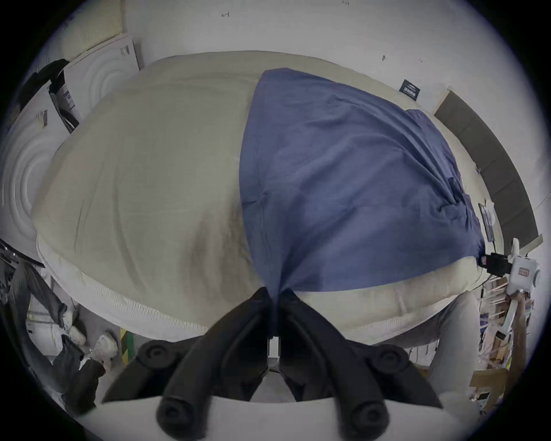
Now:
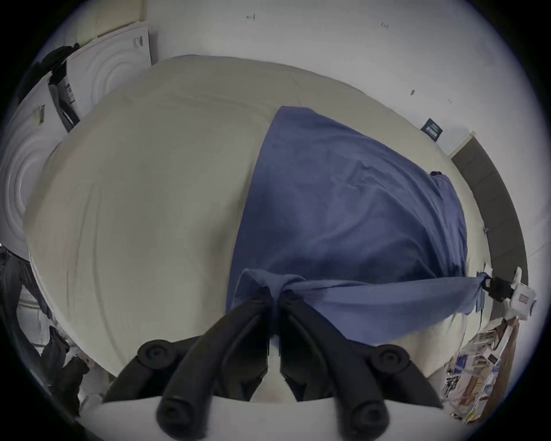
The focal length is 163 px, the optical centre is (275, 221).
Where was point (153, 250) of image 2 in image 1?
[179, 147]
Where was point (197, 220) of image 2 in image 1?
[215, 126]
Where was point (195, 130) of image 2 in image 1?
[203, 90]
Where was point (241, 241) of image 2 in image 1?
[250, 131]
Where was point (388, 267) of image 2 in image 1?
[373, 151]
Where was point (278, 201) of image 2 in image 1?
[273, 111]
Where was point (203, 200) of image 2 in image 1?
[219, 117]
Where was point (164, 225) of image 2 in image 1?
[189, 133]
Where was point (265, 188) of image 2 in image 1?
[263, 107]
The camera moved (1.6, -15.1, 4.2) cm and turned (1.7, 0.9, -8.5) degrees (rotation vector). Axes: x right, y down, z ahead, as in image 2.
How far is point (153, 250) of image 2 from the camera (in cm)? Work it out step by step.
Same point in image 1: (179, 147)
Lens distortion: too large to triangulate
Depth ≈ 14.9 cm
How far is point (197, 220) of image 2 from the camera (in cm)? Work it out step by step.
Same point in image 1: (215, 126)
Lens distortion: too large to triangulate
Depth ≈ 17.4 cm
